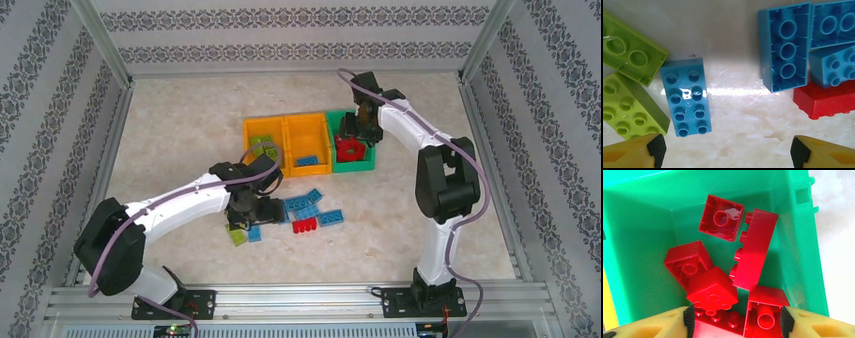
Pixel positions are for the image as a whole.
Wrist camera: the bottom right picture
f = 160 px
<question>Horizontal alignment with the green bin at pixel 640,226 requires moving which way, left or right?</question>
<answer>left</answer>
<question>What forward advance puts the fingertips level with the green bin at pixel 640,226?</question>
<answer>5.0 centimetres</answer>
